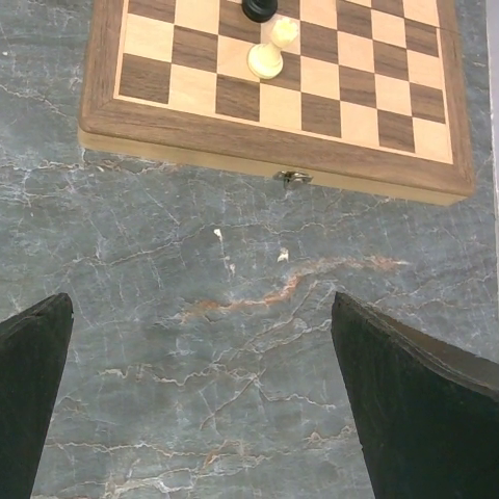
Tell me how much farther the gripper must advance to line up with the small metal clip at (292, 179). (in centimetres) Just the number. 15.1
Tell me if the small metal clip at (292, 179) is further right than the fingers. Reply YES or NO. YES.
